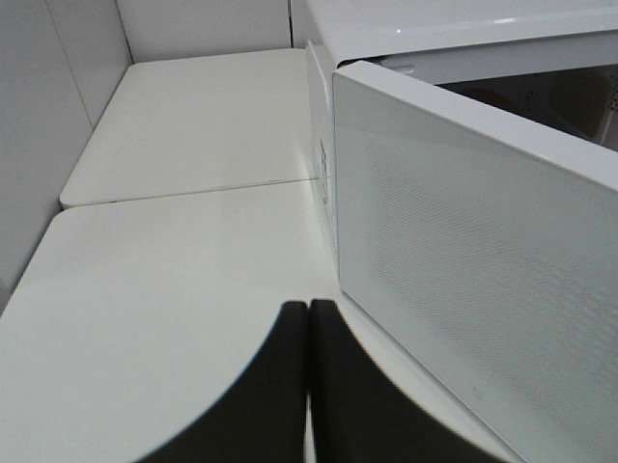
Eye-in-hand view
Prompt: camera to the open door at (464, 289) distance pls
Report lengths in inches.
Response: around 13.0in

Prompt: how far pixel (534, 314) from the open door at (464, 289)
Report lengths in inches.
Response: around 2.1in

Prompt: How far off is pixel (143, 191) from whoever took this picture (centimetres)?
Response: around 69.8cm

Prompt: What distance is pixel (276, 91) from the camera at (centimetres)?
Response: around 95.3cm

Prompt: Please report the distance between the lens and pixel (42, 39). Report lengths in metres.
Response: around 0.722m

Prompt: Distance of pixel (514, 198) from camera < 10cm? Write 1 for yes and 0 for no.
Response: 0

